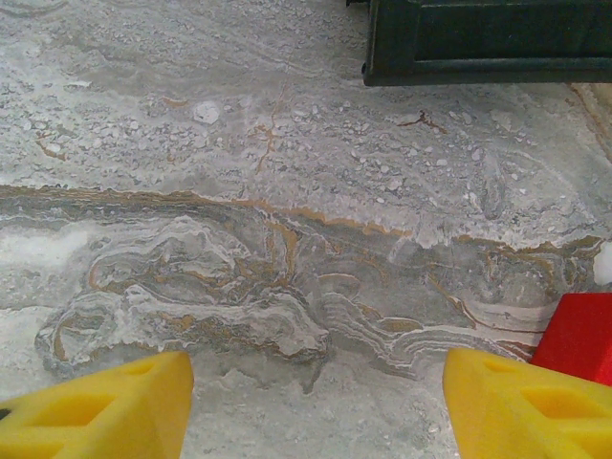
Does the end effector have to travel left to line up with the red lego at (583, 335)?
No.
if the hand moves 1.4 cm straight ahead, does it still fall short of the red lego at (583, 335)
Yes.
